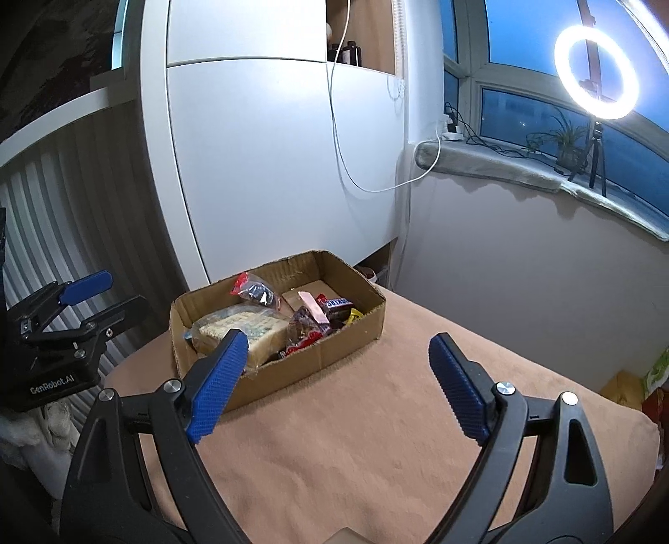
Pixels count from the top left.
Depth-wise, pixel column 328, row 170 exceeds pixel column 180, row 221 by twenty centimetres.
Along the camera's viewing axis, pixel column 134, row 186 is thirty-four centimetres out.
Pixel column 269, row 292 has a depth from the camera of thirty-six centimetres.
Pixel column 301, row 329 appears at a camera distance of twenty-nine centimetres.
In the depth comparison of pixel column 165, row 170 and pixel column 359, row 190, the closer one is pixel column 165, row 170.
